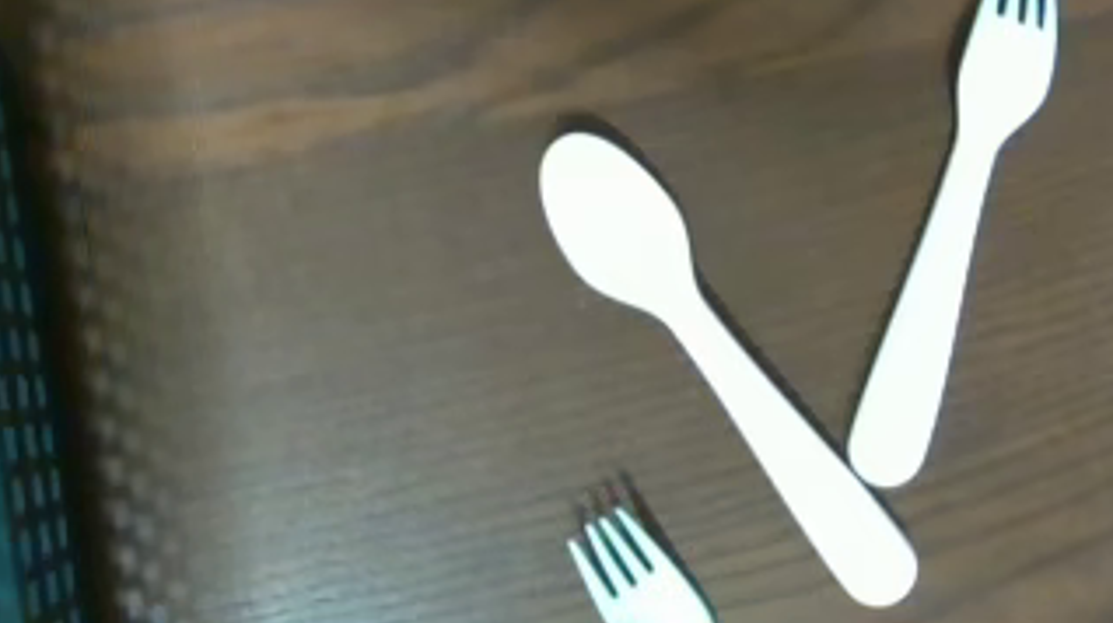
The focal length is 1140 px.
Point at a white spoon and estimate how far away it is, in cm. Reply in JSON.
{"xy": [610, 211], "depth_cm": 31.7}
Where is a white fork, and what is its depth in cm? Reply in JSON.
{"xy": [1006, 68], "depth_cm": 32.5}
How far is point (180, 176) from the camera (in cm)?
32.1
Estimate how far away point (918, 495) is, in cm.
32.6
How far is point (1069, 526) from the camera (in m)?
0.33
